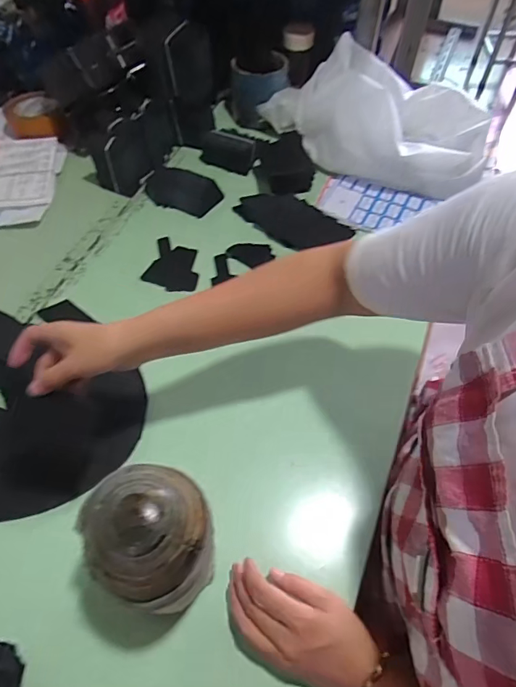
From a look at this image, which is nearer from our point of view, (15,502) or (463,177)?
(15,502)

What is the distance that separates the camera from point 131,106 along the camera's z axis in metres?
0.836

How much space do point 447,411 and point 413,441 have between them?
24.4 centimetres

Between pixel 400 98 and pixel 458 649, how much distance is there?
83.6 centimetres

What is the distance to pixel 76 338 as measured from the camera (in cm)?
44.0

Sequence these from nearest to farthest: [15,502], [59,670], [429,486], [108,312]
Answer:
[429,486] → [59,670] → [15,502] → [108,312]

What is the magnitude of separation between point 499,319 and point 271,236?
1.595 feet

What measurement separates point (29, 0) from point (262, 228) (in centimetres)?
98.2

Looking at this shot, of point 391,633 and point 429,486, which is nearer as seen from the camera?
point 429,486

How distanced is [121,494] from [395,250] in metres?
0.292

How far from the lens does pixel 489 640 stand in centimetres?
24.3

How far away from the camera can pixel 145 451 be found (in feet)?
1.780

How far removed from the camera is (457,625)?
0.267 metres

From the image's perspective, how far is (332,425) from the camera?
591 millimetres

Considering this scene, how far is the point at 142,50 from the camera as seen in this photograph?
0.791 m

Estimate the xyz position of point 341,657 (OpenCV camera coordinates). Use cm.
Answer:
(7.1, 26.8, 38.4)

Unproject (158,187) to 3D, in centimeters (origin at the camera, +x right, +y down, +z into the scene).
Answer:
(-17.2, -27.0, 78.0)

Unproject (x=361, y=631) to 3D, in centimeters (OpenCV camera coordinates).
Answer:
(9.2, 25.8, 40.3)

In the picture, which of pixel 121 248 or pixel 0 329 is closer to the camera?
pixel 0 329

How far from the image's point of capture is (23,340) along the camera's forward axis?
0.462 meters

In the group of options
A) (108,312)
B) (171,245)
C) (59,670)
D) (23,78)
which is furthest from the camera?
(23,78)

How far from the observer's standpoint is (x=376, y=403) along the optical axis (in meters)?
0.594

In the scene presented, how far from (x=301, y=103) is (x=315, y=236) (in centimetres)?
27.6
